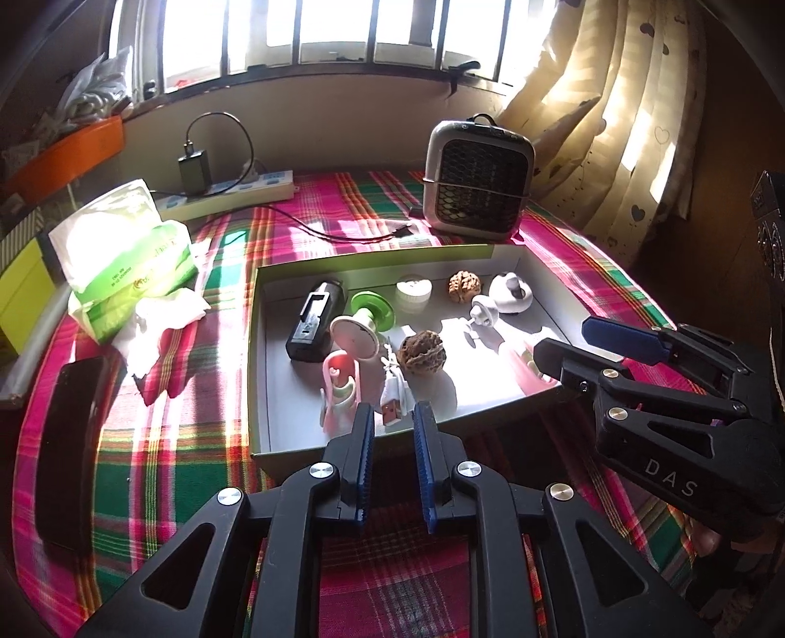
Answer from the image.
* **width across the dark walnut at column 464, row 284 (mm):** 27
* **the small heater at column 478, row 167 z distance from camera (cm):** 27.0
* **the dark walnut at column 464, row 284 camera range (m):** 0.228
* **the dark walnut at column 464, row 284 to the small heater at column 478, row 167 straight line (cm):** 14.4
